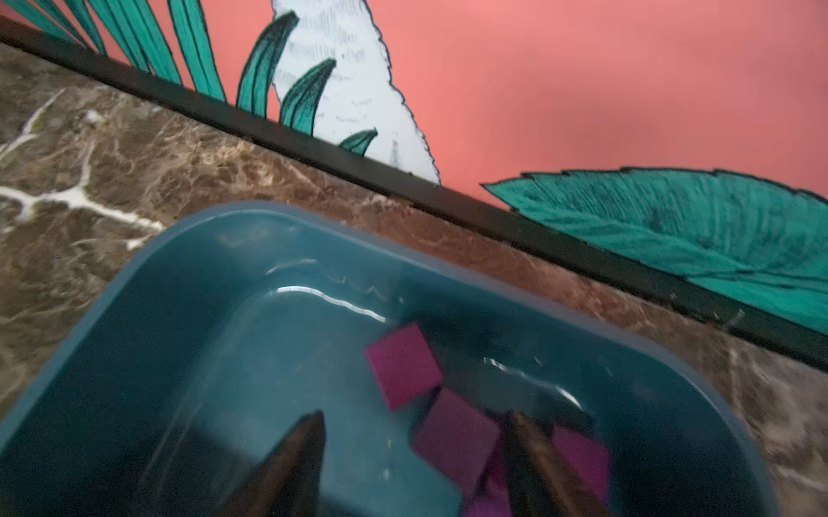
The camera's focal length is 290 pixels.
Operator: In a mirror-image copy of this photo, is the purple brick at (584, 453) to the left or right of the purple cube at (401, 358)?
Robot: left
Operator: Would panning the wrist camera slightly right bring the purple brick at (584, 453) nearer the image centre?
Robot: yes
